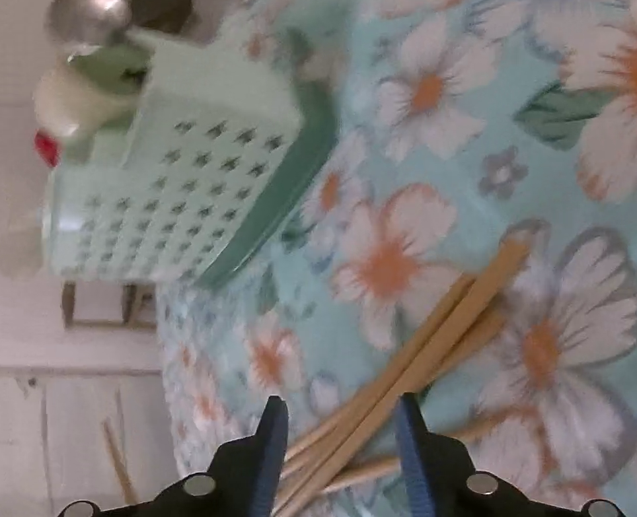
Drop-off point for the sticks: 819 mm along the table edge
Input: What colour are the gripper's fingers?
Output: The gripper's fingers are black.
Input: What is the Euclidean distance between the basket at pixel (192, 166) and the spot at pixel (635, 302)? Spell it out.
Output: Seven inches
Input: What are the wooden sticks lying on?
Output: The sticks are lying on a floral cloth.
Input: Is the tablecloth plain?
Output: No, it's patterned.
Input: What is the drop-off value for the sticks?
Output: The drop-off point is at 819 mm.
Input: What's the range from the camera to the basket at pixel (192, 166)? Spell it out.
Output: Eight inches
